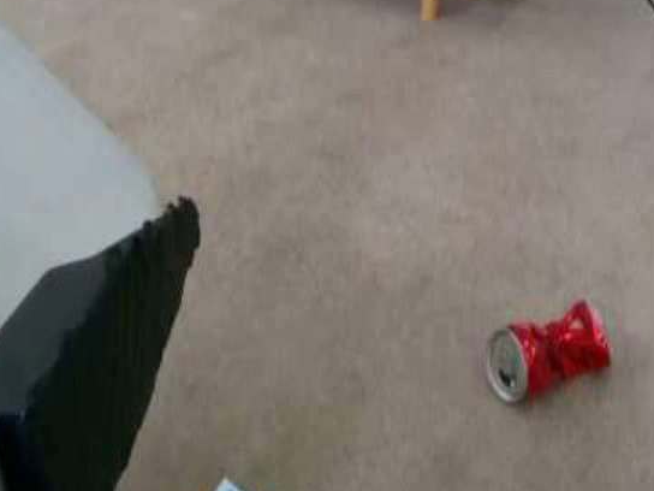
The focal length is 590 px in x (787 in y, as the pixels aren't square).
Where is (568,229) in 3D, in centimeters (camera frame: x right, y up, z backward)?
(31.6, 1.6, -73.9)

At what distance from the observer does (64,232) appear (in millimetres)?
236

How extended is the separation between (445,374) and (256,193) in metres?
0.36

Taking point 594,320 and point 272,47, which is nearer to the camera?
point 594,320

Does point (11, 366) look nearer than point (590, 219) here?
Yes

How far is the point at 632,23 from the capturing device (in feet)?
3.90

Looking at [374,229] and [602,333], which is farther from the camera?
[374,229]

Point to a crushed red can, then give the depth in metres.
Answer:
(547, 350), 0.551 metres

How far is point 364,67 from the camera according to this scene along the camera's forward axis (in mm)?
1096

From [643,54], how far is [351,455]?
3.010 feet

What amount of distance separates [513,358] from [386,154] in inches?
15.29

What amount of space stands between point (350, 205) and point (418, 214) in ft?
0.31

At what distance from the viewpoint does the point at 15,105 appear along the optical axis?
23.5 centimetres

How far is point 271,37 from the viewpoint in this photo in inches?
47.65

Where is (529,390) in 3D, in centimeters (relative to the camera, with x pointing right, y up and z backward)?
(19.4, -10.4, -54.5)

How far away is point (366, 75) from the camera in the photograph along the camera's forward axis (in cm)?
107.2

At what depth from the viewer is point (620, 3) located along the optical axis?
4.189ft

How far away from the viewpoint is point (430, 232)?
2.470 feet
